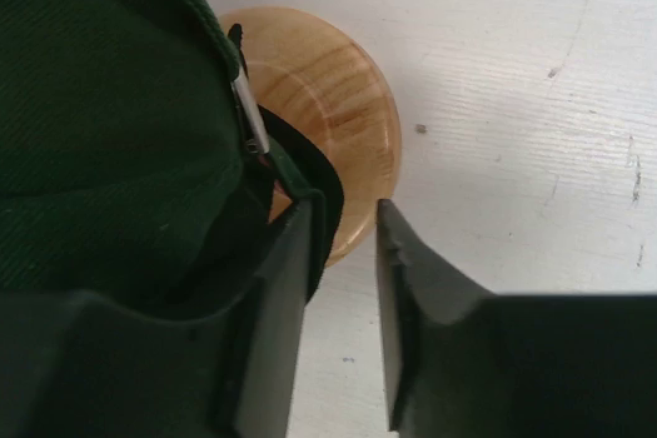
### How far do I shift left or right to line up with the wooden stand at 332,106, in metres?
0.011 metres to the left.

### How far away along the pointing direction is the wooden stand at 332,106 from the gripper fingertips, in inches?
Roughly 4.0 inches.

